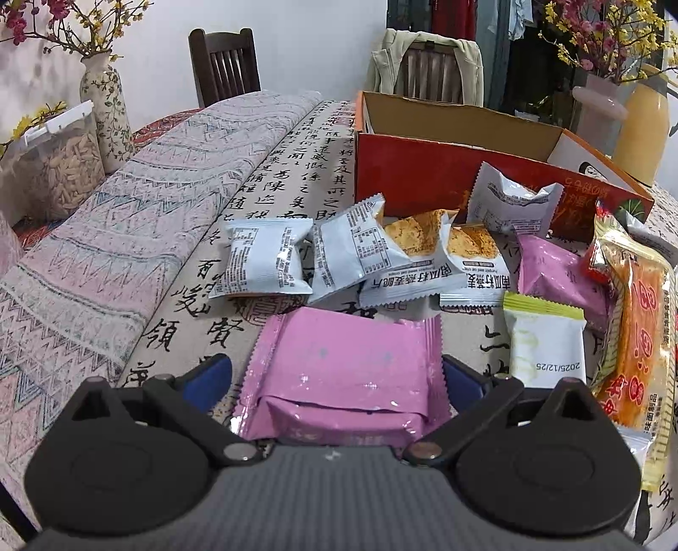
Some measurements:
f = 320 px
The green-topped white sachet: less than 8 centimeters from camera? Write 1 for yes and 0 for no.
=> 0
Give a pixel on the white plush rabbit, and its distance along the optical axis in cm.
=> Not in the image
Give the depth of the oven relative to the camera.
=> Not found
